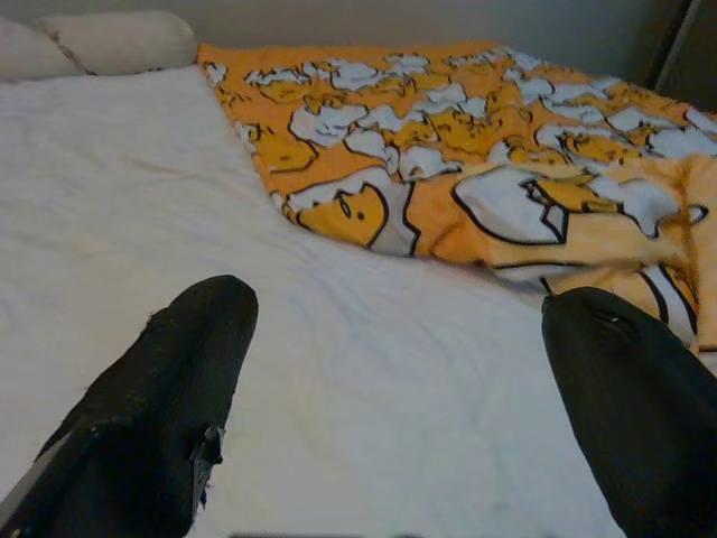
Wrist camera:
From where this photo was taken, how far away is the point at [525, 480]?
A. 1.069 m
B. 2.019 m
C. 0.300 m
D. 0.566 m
C
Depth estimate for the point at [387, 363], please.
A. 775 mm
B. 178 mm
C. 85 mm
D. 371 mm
D
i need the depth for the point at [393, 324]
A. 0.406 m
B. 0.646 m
A
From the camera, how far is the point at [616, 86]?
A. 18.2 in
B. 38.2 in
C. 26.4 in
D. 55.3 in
B
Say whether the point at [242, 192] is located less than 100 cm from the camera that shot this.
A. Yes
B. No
A
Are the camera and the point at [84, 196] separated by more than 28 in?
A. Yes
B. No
B
